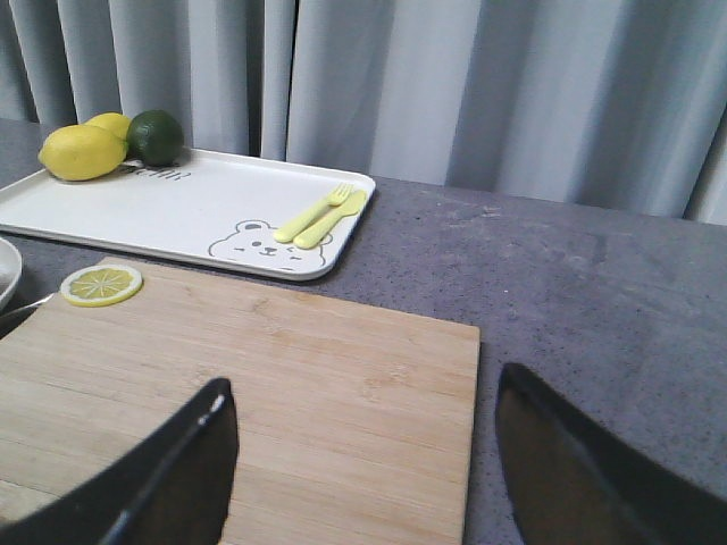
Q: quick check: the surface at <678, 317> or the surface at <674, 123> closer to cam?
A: the surface at <678, 317>
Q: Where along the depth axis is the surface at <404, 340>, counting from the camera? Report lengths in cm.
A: approx. 41.5 centimeters
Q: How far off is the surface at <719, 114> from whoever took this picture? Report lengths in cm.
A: approx. 66.3 centimeters
